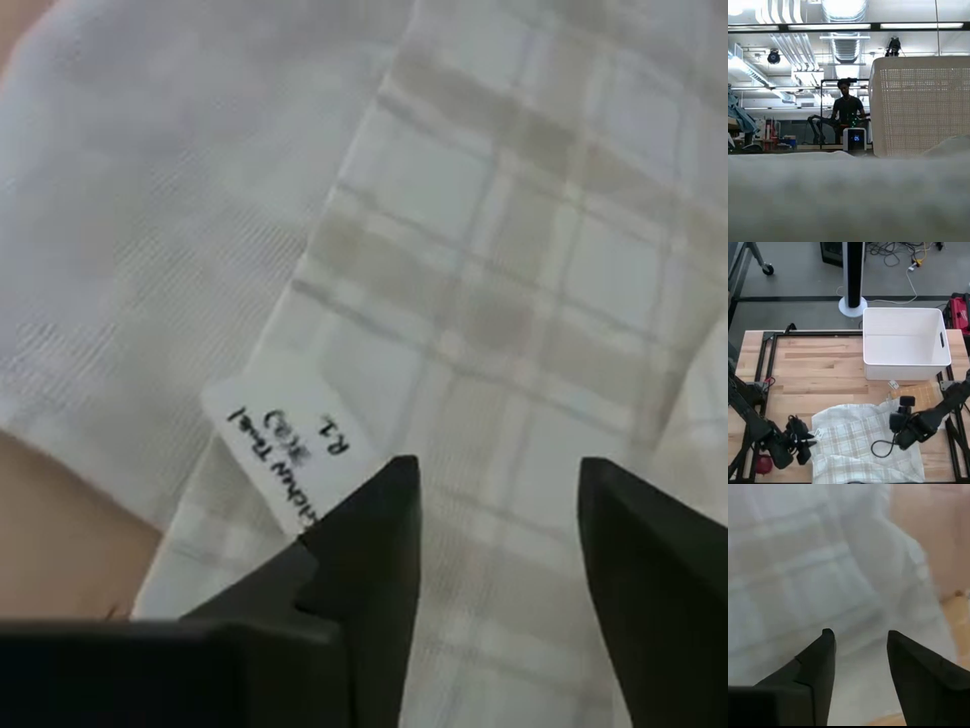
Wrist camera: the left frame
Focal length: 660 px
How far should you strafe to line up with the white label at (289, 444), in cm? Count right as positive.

-5.1

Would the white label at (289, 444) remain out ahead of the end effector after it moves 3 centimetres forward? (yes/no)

Yes

